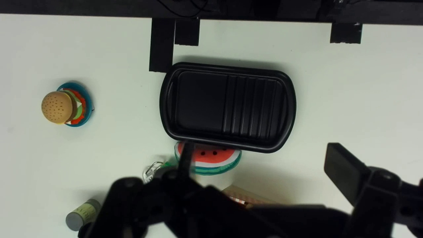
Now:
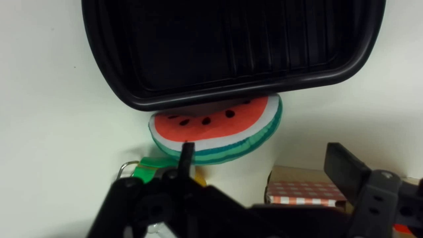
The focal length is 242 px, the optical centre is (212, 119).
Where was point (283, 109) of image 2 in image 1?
[241, 158]
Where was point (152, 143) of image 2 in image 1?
[173, 155]
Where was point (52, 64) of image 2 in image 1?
[135, 102]
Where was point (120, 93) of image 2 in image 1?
[166, 127]
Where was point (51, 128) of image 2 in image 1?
[121, 132]
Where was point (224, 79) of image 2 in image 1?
[217, 134]
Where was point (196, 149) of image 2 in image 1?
[194, 164]
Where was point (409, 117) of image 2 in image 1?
[302, 179]
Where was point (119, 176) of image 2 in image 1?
[150, 168]
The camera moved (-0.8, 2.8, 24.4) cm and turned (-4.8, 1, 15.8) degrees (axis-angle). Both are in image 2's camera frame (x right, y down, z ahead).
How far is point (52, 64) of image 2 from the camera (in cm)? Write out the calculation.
Match in image 1: (135, 102)
Lens distortion: small
Corrected for the turn = (135, 102) rotated by (4.8, -1, -15.8) degrees = (125, 104)
Parallax in x = 125 − 52 = 73 px
Pixels from centre = 125 − 212 = -87 px
Depth = (focal length × move right − pixels from centre × move ahead) / parallax = (242 × (-0.8) − (-87) × 24.4) / 73 = (-193.6 − (-2122.8)) / 73 = 1929.2 / 73 = 26.4 cm
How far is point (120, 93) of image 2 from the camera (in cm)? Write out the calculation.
Match in image 1: (166, 127)
Lens distortion: small
Corrected for the turn = (166, 127) rotated by (4.8, -1, -15.8) degrees = (163, 120)
Parallax in x = 163 − 120 = 43 px
Pixels from centre = 163 − 212 = -49 px
Depth = (focal length × move right − pixels from centre × move ahead) / parallax = (242 × (-0.8) − (-49) × 24.4) / 43 = (-193.6 − (-1195.6)) / 43 = 1002 / 43 = 23.3 cm
